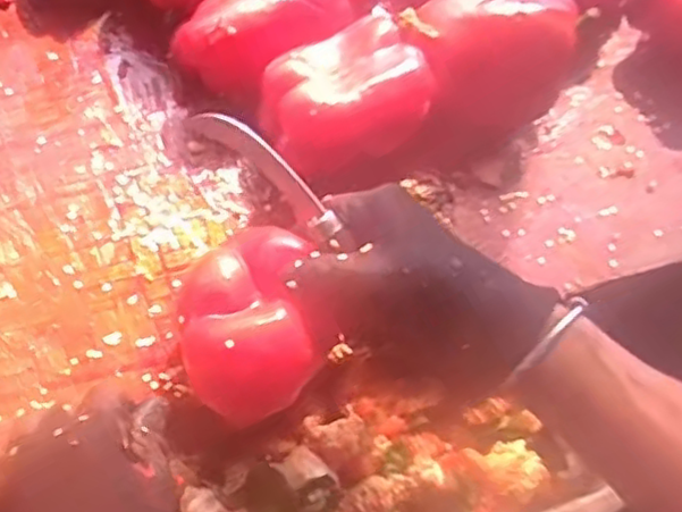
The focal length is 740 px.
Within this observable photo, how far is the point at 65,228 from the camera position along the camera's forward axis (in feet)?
1.59

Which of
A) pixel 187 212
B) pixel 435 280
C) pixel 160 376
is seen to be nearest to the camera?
pixel 435 280

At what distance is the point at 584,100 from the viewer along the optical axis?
0.59 m

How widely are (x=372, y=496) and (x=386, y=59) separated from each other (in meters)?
0.28

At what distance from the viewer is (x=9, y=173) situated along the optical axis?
19.46 inches

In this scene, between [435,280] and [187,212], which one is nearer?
[435,280]

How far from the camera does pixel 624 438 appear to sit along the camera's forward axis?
0.35m

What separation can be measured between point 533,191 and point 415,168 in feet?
0.27

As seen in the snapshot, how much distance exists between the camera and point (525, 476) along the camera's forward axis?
559 mm

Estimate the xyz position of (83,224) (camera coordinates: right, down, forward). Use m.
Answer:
(-0.176, -0.022, 0.488)

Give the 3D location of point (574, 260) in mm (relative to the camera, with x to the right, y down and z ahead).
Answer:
(151, 5, 535)

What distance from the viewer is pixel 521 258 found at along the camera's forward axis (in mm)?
529

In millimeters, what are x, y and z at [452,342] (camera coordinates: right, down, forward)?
(52, 43, 380)

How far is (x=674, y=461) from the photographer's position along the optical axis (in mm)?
347

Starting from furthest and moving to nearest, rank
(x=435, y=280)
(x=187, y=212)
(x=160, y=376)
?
(x=187, y=212) → (x=160, y=376) → (x=435, y=280)

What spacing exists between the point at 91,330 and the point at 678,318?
78.3 cm

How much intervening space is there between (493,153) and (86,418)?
13.74 inches

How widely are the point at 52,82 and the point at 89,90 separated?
2.9cm

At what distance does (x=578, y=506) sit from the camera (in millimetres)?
513

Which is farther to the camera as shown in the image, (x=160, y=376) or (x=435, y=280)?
(x=160, y=376)

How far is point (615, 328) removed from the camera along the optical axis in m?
1.02

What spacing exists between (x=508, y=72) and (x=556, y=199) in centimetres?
9.4

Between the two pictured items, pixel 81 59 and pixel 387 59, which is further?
pixel 81 59
